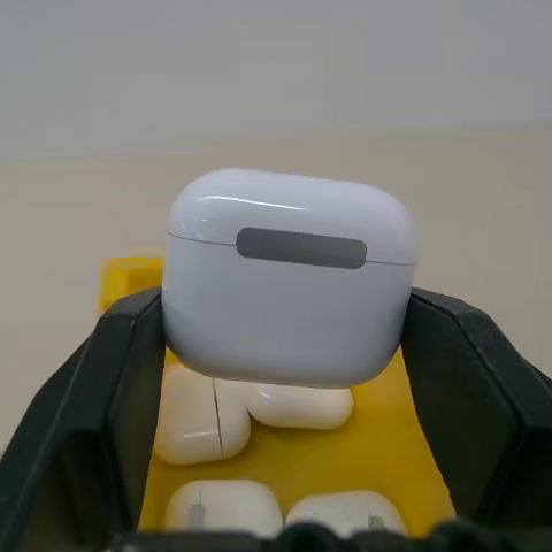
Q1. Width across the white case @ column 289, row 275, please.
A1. My estimate is 0.05 m.

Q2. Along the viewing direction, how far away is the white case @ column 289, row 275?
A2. Its depth is about 0.08 m.

